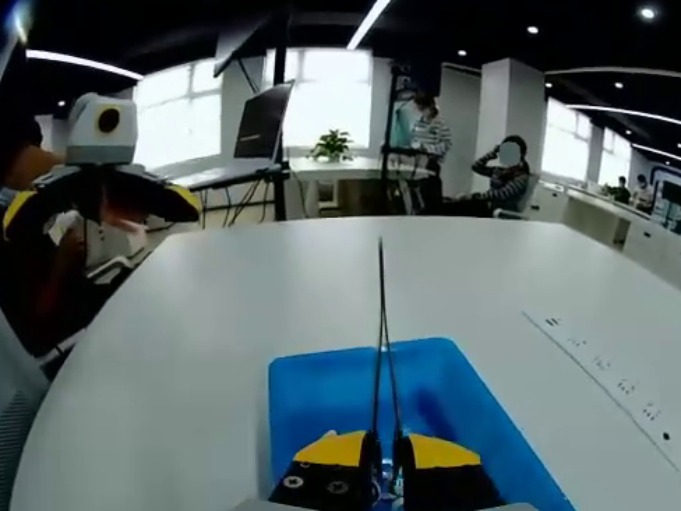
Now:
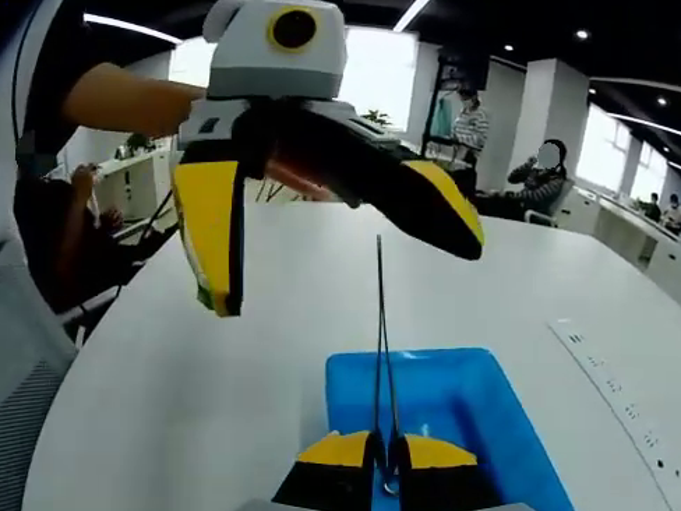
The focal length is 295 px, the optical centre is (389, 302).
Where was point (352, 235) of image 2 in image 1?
[317, 246]
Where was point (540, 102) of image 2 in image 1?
[498, 102]
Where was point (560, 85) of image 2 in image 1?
[516, 84]
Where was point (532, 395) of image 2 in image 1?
[509, 383]
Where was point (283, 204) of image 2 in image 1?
[249, 226]
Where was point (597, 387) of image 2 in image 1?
[582, 366]
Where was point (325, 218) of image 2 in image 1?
[292, 234]
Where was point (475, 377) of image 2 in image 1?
[435, 367]
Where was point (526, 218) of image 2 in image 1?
[494, 216]
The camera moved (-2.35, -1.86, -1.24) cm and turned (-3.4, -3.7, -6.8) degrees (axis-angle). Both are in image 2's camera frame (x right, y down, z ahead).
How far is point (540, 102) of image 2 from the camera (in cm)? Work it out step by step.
In image 1: (498, 102)
Lens distortion: too large to triangulate
Depth by eye ≈ 295.9 cm
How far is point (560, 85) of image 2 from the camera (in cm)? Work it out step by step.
In image 1: (516, 84)
Lens distortion: too large to triangulate
Depth by eye ≈ 264.8 cm
